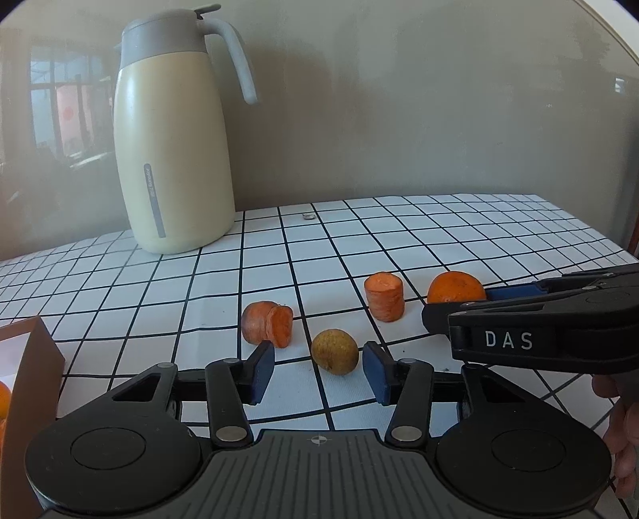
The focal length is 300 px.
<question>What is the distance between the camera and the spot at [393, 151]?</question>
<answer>424 millimetres</answer>
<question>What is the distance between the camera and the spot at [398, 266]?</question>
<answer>272 millimetres</answer>
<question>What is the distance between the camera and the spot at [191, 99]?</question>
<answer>238 millimetres</answer>
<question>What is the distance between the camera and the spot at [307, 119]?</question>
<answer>378 millimetres</answer>
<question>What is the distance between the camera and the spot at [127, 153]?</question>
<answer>240 millimetres</answer>
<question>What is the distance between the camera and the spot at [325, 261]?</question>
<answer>283 millimetres</answer>
